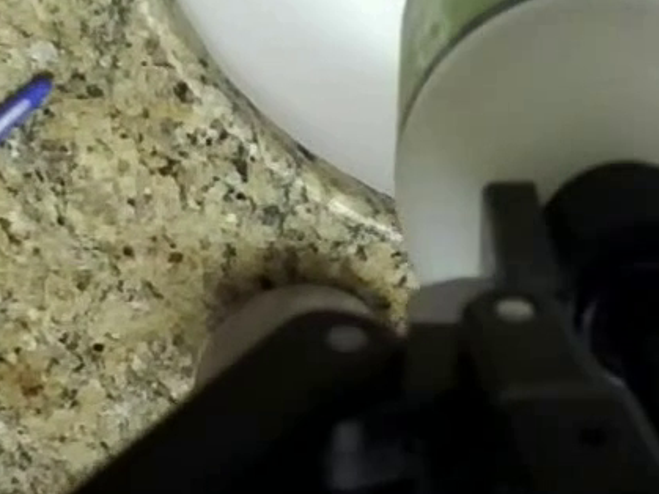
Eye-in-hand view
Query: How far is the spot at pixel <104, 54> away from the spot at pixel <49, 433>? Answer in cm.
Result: 21.0 cm
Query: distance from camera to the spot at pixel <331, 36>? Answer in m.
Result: 0.442 m
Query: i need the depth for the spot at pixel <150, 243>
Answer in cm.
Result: 50.7 cm
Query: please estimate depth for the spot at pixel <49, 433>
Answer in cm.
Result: 58.1 cm
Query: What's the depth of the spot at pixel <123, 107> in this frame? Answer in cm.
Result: 47.0 cm
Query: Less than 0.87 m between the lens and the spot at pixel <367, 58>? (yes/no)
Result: Yes
